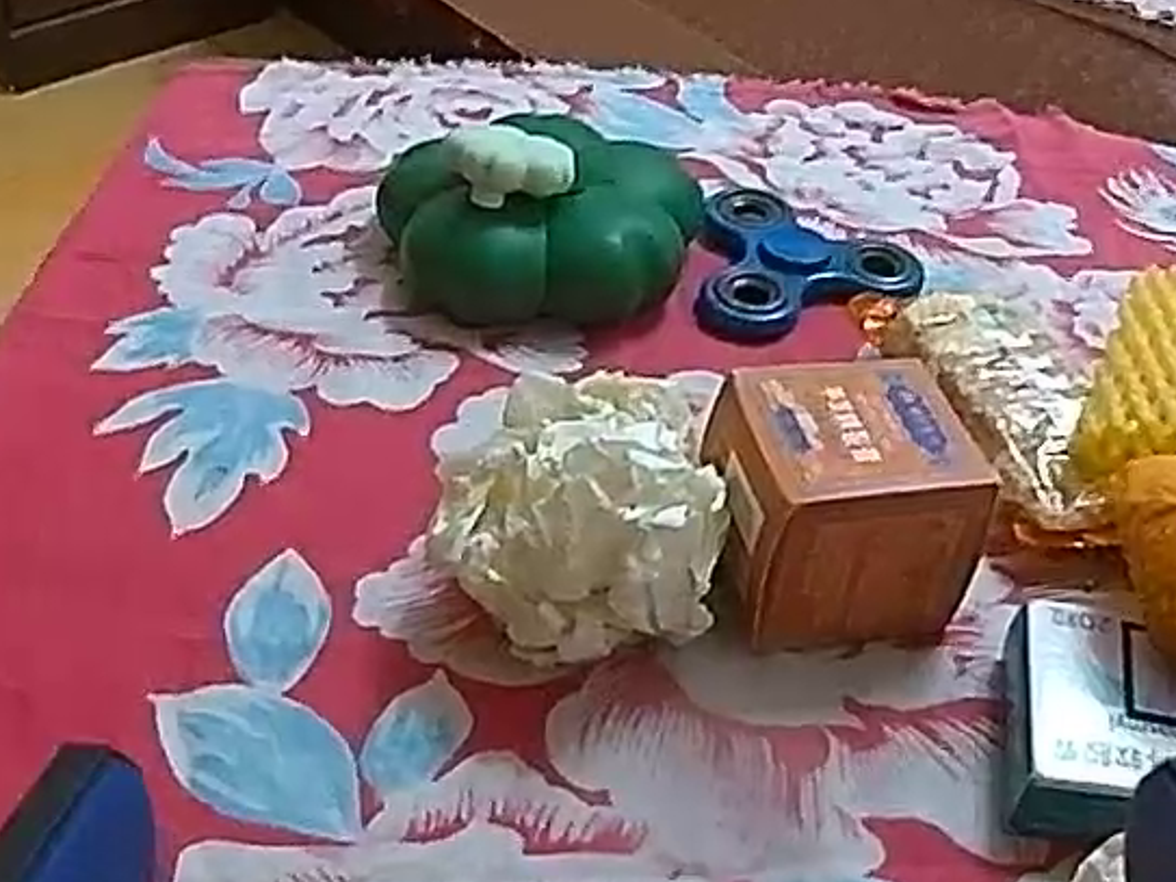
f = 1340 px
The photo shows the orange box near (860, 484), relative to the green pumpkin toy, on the right.
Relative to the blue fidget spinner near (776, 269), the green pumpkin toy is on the left in the image.
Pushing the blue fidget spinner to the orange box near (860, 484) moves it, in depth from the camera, closer
